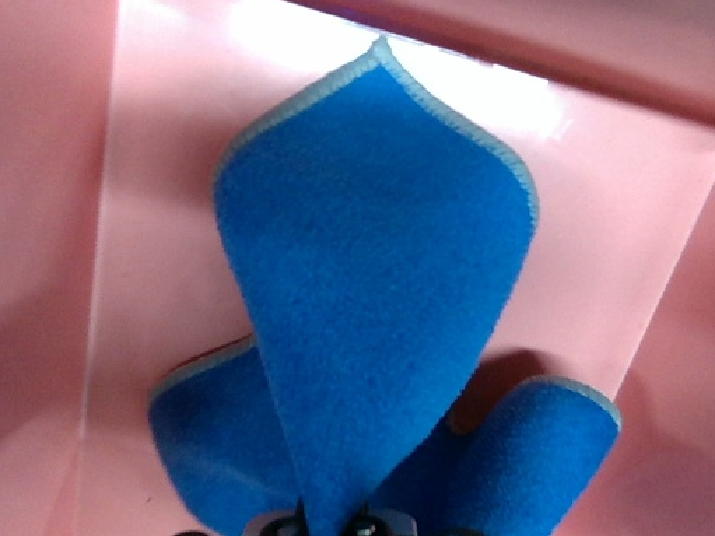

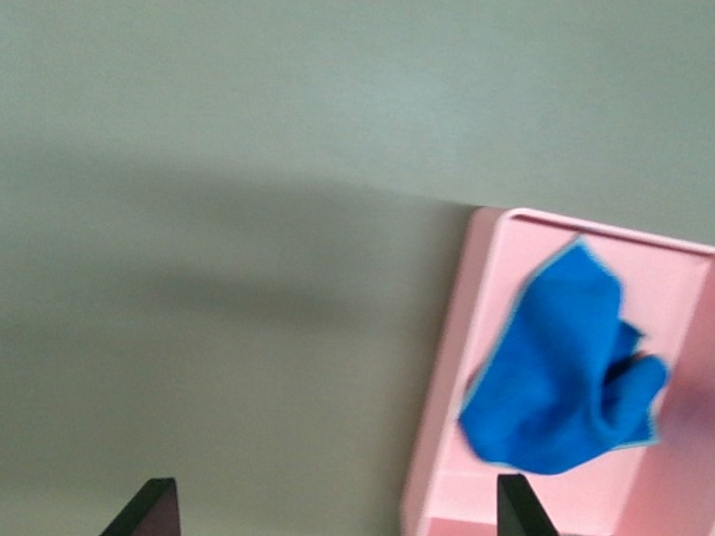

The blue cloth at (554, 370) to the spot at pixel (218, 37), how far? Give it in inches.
14.8 inches

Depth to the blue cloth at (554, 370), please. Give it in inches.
17.6 inches

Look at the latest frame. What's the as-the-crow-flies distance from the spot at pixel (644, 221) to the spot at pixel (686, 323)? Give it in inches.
4.2 inches

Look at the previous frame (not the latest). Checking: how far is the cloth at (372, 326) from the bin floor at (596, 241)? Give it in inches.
4.6 inches

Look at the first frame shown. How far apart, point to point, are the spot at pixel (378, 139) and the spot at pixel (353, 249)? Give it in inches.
1.6 inches

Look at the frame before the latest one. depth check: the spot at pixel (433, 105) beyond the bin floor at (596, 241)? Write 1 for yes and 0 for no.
0

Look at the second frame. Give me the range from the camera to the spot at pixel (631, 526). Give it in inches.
19.9 inches

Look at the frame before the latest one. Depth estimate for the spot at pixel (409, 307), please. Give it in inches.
5.4 inches

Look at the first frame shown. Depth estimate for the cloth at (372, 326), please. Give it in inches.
5.3 inches

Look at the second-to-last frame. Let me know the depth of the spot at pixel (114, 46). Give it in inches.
7.1 inches

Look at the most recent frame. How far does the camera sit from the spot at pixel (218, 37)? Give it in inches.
16.3 inches

